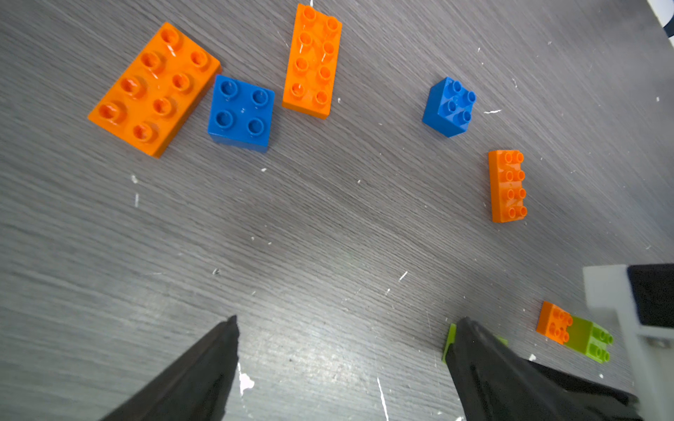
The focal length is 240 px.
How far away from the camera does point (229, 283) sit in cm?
14.5

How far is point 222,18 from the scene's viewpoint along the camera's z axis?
146 mm

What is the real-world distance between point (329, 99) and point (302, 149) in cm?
3.6

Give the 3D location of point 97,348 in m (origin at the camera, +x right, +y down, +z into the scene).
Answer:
(-0.128, 0.071, 0.122)

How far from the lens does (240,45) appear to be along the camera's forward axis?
0.149 m

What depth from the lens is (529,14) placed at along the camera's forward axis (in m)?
0.255

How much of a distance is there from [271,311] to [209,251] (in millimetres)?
53

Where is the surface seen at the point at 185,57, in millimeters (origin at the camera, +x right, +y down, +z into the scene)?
(-87, -76, 130)

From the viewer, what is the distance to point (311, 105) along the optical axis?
155 millimetres

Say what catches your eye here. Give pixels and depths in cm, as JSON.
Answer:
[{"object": "blue square brick", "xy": [240, 113], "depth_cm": 13.1}, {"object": "short orange brick", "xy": [507, 186], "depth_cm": 22.0}, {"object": "narrow orange brick", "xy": [311, 60], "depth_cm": 15.5}, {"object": "wide orange brick", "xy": [153, 89], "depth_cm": 12.5}]

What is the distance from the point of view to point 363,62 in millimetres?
181

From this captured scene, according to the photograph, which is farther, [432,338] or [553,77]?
[553,77]

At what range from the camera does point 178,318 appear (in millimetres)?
135

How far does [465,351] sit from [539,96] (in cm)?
28.7

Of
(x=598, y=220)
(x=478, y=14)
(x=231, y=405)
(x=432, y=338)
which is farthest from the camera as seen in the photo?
(x=598, y=220)

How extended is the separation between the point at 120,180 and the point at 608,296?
1.651 ft

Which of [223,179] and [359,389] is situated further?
[359,389]

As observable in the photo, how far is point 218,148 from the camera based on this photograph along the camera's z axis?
14.4cm
